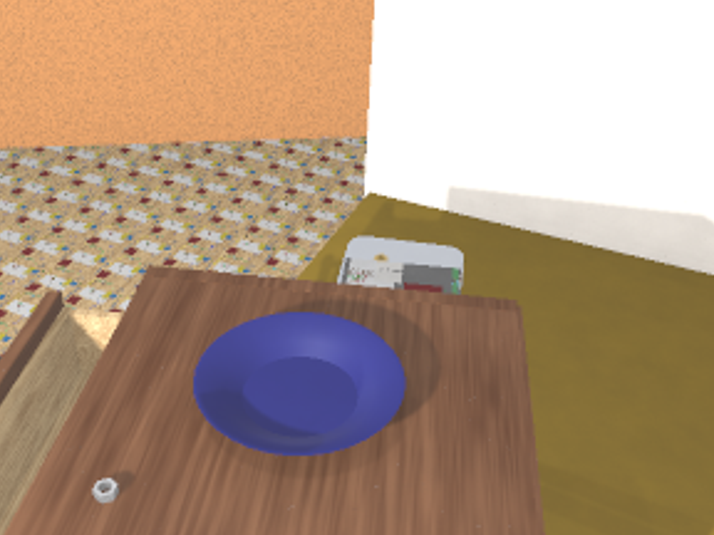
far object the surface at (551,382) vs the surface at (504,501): The surface at (551,382).
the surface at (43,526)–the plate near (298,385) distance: 7.4 inches.
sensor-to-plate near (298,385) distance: 22.3 inches.
